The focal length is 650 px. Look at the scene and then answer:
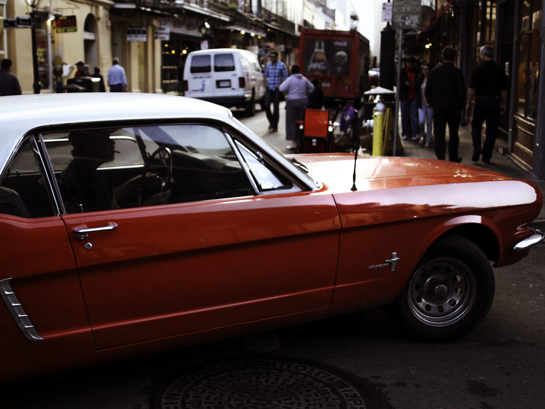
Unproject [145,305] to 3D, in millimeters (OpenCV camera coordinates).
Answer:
(-630, 499, 3197)

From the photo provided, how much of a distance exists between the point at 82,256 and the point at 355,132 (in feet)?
29.4

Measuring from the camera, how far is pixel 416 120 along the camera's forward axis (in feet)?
49.2

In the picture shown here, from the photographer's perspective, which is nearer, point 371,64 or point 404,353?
point 404,353

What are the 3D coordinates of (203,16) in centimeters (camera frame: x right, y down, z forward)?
(-428, -1170, 4013)

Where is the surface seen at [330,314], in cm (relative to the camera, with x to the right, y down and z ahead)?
(33, 64, 375)

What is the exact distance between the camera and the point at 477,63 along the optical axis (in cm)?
1703

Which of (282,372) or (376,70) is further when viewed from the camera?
(376,70)

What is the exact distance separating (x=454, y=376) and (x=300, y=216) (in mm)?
1269

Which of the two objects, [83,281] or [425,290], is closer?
[83,281]

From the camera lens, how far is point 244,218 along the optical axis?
3.36m

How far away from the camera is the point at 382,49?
1480cm

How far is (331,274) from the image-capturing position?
12.0ft

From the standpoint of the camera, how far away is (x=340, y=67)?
23534 mm

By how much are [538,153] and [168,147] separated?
7829 mm

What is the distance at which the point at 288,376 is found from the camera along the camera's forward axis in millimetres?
3609

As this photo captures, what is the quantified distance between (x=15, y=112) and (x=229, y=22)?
4573 cm

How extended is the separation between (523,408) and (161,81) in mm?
32867

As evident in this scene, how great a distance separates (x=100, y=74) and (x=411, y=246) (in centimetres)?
2486

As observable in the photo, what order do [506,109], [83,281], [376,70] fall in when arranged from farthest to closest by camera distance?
[376,70]
[506,109]
[83,281]

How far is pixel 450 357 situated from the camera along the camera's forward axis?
392 centimetres

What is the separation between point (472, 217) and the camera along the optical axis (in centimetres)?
403

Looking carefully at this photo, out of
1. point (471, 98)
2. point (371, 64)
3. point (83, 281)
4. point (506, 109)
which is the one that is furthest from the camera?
point (371, 64)
